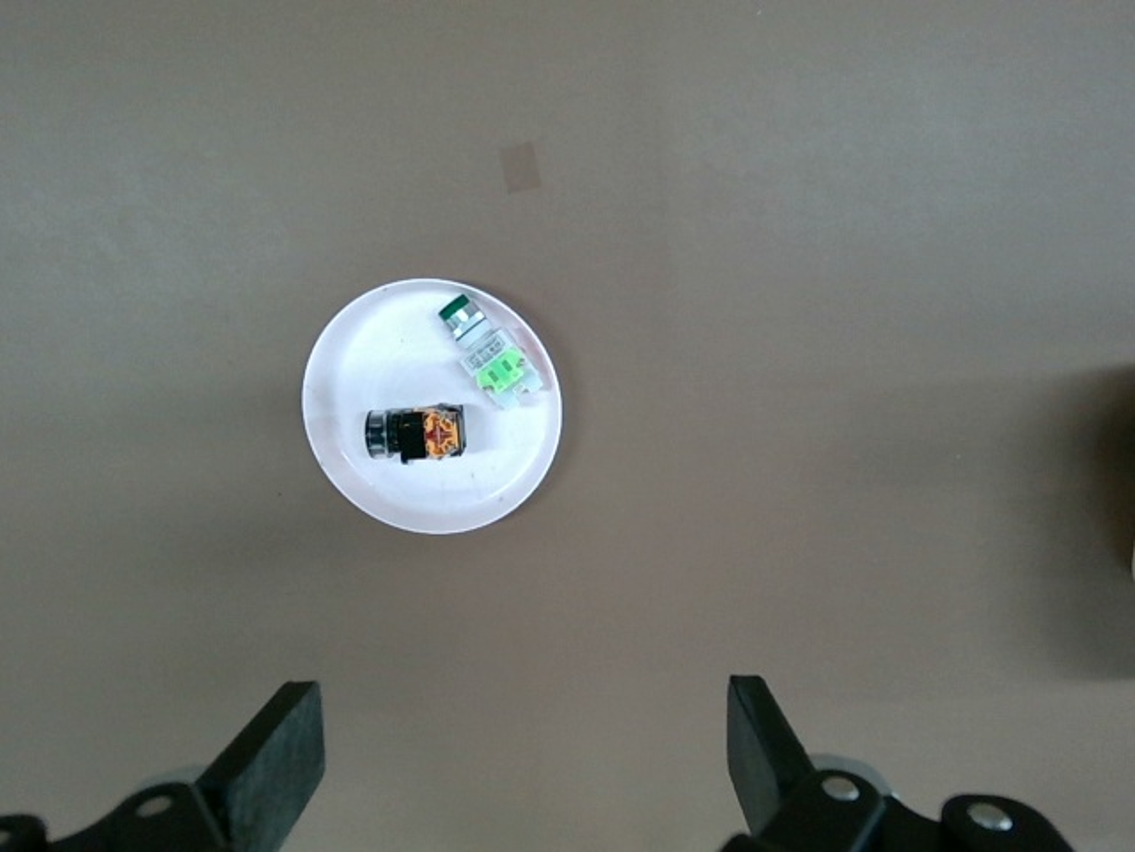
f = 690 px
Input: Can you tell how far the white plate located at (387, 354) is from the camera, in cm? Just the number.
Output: 49.8
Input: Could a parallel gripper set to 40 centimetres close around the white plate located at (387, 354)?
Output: yes
